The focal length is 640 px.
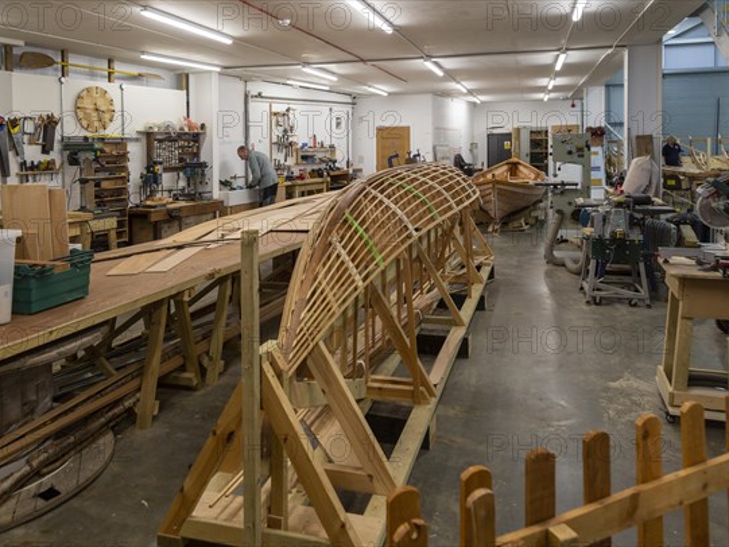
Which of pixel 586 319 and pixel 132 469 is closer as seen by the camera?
pixel 132 469

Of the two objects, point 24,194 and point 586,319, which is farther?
point 586,319

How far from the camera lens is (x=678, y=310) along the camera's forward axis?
401 centimetres

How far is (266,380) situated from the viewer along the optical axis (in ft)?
7.32

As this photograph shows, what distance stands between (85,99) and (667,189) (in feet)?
26.9

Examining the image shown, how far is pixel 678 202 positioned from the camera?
32.3 ft

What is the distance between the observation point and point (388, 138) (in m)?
17.8

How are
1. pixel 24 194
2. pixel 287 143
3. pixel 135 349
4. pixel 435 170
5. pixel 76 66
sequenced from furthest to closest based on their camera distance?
pixel 287 143, pixel 76 66, pixel 435 170, pixel 135 349, pixel 24 194

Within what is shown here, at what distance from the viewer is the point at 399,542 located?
133 centimetres

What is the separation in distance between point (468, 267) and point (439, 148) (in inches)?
500

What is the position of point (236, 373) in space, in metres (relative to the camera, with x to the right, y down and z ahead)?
(-0.95, 0.75, 4.75)

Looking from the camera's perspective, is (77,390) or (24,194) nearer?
(24,194)

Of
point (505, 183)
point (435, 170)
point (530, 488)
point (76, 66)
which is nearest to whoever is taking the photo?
point (530, 488)

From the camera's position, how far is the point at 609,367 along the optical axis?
4.90 m

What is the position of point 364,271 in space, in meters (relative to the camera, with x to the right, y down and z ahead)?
(0.00, -0.01, 3.09)

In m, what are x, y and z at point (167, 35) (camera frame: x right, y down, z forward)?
(-2.55, -3.09, 8.25)

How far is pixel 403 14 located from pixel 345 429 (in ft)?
20.2

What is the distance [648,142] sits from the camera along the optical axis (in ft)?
30.0

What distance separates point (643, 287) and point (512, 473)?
4.12 m

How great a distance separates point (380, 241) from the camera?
3464 mm

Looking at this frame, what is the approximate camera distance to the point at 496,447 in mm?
3591

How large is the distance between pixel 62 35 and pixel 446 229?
18.7ft

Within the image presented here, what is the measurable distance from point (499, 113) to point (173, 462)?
2134cm
